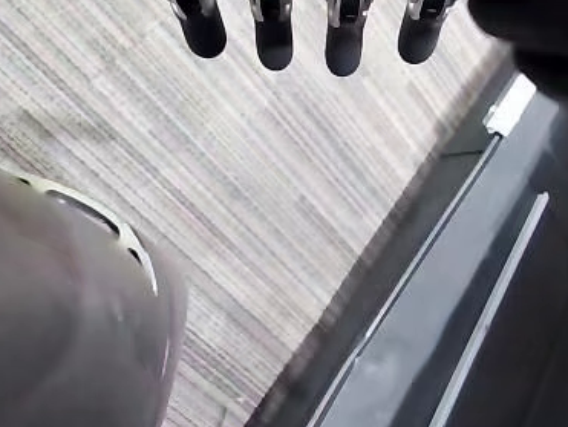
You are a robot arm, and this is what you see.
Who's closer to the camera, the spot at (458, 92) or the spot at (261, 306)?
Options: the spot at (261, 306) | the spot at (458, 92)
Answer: the spot at (261, 306)
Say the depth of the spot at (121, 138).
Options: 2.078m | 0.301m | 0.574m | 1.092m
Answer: 0.574m
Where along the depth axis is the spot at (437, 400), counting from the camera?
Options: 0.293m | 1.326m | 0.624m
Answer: 0.624m
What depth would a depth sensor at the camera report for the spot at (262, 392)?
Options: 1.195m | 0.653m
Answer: 0.653m
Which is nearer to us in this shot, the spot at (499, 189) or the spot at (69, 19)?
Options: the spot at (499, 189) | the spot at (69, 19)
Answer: the spot at (69, 19)
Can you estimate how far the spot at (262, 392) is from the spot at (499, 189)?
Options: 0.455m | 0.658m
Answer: 0.455m
